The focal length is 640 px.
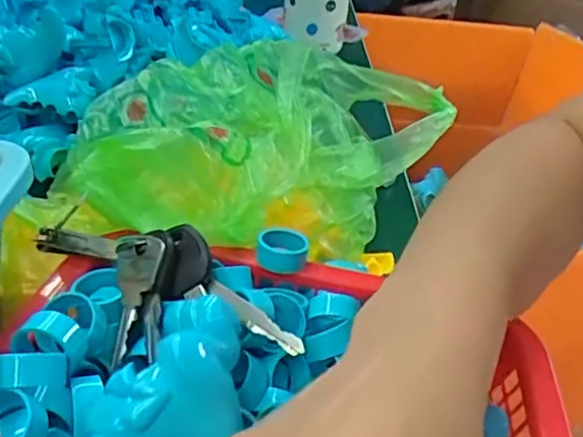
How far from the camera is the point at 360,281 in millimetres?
309

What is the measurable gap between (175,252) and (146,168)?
0.059m

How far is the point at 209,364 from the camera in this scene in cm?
22.4

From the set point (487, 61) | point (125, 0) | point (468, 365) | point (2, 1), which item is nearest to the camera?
point (468, 365)

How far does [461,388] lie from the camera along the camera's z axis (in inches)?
7.95

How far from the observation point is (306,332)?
278 millimetres

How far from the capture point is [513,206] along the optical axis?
0.286m

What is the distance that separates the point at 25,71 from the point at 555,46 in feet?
3.075

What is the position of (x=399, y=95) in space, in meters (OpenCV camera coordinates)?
(0.083, -0.095, 0.490)

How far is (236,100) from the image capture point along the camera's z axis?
0.410m

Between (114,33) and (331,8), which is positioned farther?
(331,8)

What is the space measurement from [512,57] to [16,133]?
2.921 ft

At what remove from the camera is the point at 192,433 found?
8.38 inches

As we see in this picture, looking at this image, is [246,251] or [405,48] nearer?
[246,251]

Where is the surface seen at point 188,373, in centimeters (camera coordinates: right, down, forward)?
(-3.4, 5.2, 21.4)

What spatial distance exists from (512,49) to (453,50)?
0.402 feet

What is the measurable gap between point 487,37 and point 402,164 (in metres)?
0.679

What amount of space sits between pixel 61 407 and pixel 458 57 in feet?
3.135

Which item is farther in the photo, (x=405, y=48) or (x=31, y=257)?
(x=405, y=48)

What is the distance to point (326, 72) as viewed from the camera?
1.527 ft

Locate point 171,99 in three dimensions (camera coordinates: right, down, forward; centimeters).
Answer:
(-7.8, -7.8, 41.4)

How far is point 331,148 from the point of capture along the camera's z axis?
16.25 inches

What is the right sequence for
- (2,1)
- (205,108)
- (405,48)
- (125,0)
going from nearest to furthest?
(205,108) < (2,1) < (125,0) < (405,48)
